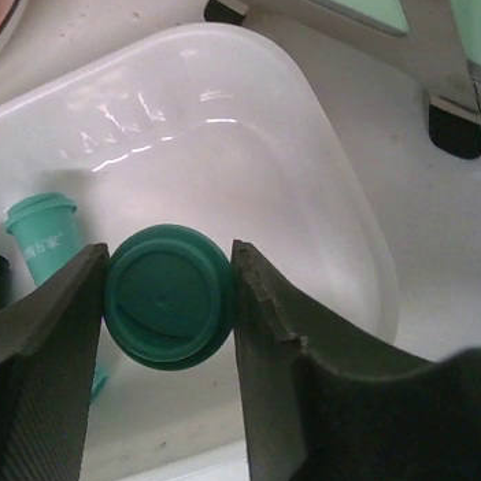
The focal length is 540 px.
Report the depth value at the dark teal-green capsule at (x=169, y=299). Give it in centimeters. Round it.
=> 13
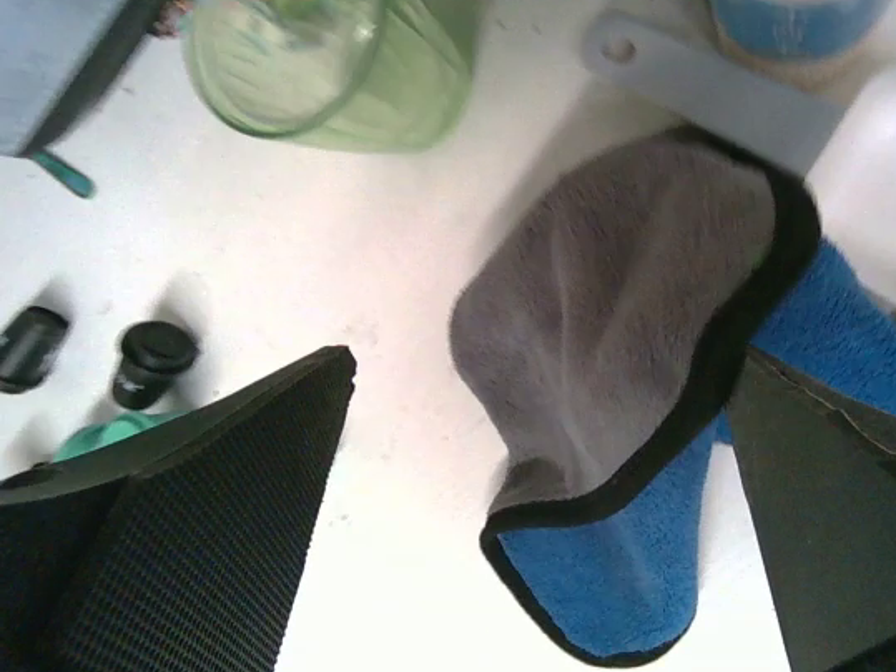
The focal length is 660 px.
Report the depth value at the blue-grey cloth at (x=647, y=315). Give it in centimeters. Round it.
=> 18
